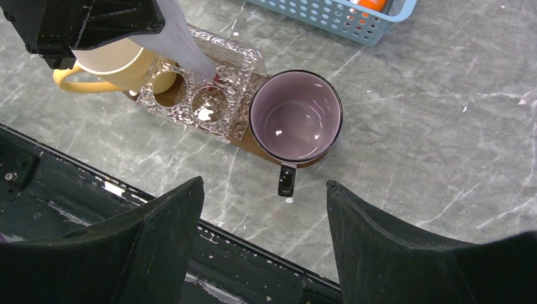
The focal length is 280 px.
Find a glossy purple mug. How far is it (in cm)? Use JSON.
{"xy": [295, 107], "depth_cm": 33.0}
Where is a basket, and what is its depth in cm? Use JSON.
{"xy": [344, 18], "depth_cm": 32.9}
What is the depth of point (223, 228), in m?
0.367
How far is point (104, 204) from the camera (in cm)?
37.7
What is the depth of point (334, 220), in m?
0.126
